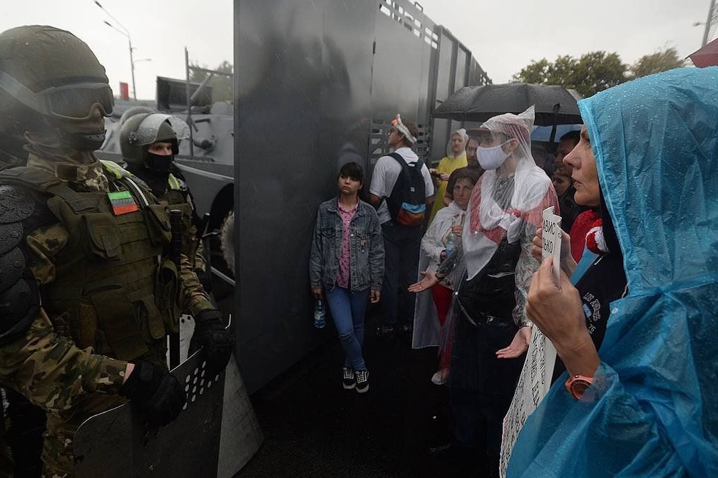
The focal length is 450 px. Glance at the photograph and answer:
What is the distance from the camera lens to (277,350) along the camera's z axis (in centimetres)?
368

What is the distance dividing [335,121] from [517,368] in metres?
2.52

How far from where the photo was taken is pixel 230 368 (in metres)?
2.12

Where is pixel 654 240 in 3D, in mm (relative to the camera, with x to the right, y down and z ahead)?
(641, 4, 990)

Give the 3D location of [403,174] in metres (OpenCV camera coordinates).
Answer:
(0.45, -0.63, 4.52)

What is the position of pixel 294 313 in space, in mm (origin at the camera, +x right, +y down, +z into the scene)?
(-551, 631, 3799)

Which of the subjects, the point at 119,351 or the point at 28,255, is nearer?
the point at 28,255

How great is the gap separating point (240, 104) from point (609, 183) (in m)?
2.28

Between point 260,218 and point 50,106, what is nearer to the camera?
point 50,106

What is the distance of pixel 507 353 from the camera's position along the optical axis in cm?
216

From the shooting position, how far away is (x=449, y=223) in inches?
143

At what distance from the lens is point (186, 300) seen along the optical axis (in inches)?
83.6

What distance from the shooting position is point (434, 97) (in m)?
7.25

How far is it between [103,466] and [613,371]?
120 cm

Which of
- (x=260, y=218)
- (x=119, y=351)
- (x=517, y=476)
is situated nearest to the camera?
(x=517, y=476)

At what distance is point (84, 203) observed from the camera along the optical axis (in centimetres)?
157

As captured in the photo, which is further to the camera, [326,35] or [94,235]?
[326,35]

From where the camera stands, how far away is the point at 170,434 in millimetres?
1307

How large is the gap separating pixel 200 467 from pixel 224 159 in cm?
514

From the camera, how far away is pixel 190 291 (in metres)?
2.14

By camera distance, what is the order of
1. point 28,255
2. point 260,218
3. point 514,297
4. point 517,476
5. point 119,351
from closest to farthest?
point 517,476, point 28,255, point 119,351, point 514,297, point 260,218

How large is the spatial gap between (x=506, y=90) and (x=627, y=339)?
5.05 m

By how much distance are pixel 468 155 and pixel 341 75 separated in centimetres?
175
